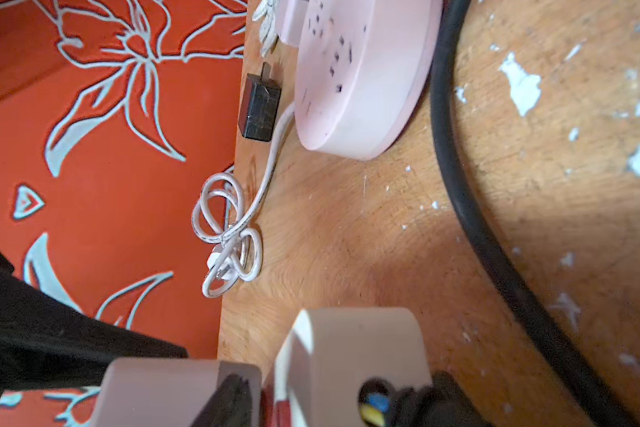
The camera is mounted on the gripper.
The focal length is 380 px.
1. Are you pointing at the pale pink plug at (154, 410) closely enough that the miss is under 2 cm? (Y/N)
N
